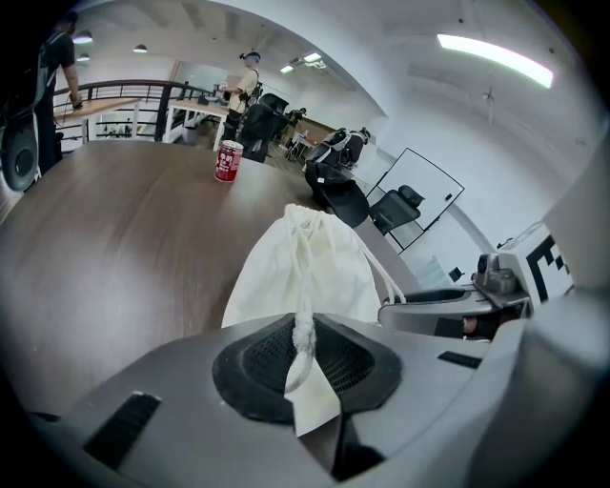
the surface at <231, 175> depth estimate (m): 0.30
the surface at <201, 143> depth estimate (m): 1.99
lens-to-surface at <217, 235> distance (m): 0.20
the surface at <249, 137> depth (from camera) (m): 1.34
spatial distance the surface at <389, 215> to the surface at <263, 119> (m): 1.70
